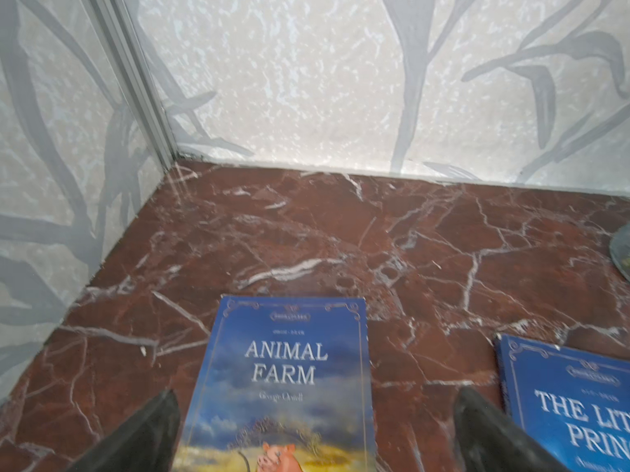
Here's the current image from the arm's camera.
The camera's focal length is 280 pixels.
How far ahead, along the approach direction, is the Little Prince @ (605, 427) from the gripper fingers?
0.072 meters
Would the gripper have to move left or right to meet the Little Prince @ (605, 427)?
right
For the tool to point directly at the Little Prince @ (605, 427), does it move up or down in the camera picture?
down
